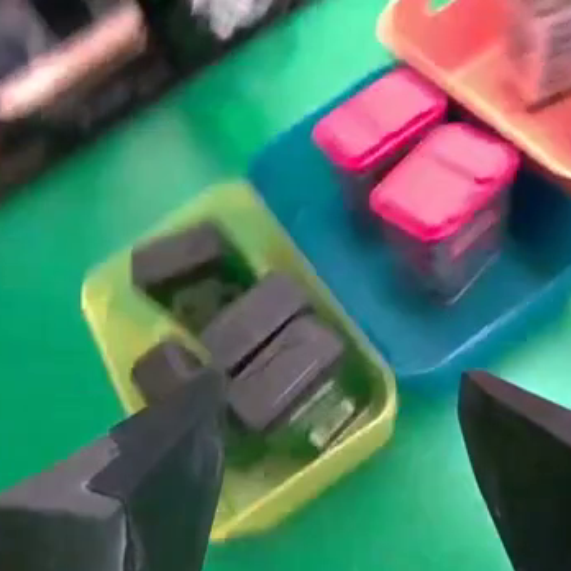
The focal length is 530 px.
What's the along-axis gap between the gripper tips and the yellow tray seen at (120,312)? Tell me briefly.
23.7 cm ahead.
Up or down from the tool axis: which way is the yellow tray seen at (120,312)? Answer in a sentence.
Move down.
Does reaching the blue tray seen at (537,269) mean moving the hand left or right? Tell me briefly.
Confirmed: right.
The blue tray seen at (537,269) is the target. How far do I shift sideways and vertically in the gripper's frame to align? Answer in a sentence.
You'd move 13.9 cm to the right and 4.2 cm down.
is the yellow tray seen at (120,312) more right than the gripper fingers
no
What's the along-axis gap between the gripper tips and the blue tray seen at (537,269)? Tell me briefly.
Roughly 21.7 cm ahead of the tips.
